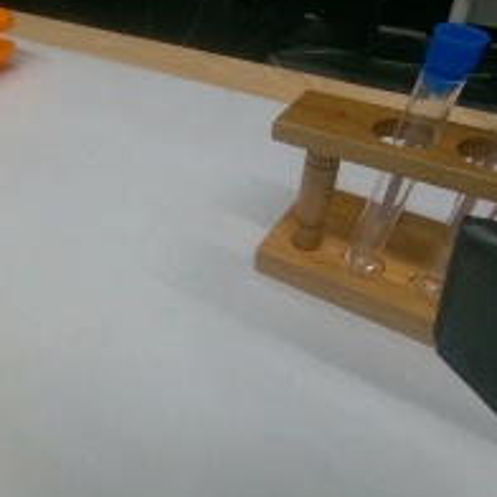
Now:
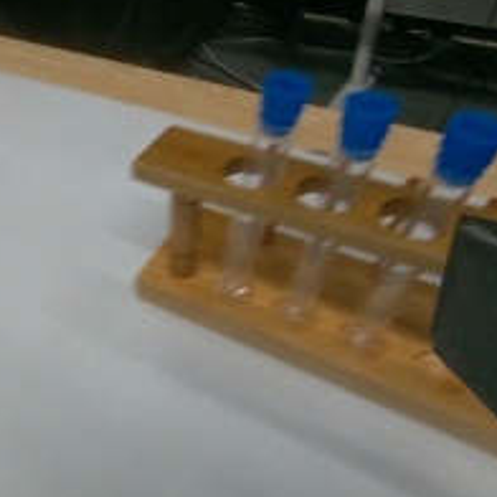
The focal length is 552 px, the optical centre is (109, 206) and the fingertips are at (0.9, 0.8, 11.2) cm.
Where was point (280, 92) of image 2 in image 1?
[452, 41]
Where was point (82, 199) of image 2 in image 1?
[189, 176]
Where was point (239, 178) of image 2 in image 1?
[389, 140]
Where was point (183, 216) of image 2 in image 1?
[317, 182]
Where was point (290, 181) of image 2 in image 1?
[449, 142]
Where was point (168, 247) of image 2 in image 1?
[292, 218]
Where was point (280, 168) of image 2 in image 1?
[436, 130]
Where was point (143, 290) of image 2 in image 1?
[263, 263]
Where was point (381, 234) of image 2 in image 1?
out of view
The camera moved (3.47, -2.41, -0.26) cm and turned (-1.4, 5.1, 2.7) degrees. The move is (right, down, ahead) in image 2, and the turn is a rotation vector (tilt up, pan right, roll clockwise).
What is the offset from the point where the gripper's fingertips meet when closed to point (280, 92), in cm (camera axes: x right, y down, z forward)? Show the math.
Match in image 1: (452, 41)
Lens distortion: small
With the camera's turn undone = (452, 41) rotated by (1.4, -5.1, -2.7) degrees = (382, 20)
Disparity in x = 382 - 280 = 102 px
Pixels from centre = 382 - 109 = 273 px
Depth = (focal length * move right - pixels from centre * move ahead) / disparity = (552 * 3.47 - 273 * (-0.26)) / 102 = (1915.44 - (-70.98)) / 102 = 1986.42 / 102 = 19.5 cm
Right of the camera = (x - centre x) * depth / focal length = (280 - 109) * 19.5 / 552 = 6.0 cm
Down from the camera = (y - centre y) * depth / focal length = (92 - 206) * 19.5 / 552 = -4.0 cm
From the fingertips = (right, down, depth) - fingertips = (6.0, -4.0, 19.5) - (0.9, 0.8, 11.2) = (5.1, -4.8, 8.3) cm
Between the fingers? no
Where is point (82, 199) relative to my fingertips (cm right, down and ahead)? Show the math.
Match in image 1: (189, 176)
Lens distortion: small
With the camera's turn undone = (189, 176) rotated by (1.4, -5.1, -2.7) degrees = (138, 160)
Disparity in x = 138 - 82 = 56 px
Pixels from centre = 138 - 109 = 29 px
Depth = (focal length * move right - pixels from centre * move ahead) / disparity = (552 * 3.47 - 29 * (-0.26)) / 56 = (1915.44 - (-7.54)) / 56 = 1922.98 / 56 = 34.3 cm
Right of the camera = (x - centre x) * depth / focal length = (82 - 109) * 34.3 / 552 = -1.7 cm
Down from the camera = (y - centre y) * depth / focal length = (199 - 206) * 34.3 / 552 = -0.4 cm
From the fingertips = (right, down, depth) - fingertips = (-1.7, -0.4, 34.3) - (0.9, 0.8, 11.2) = (-2.6, -1.2, 23.1) cm
Between the fingers? no
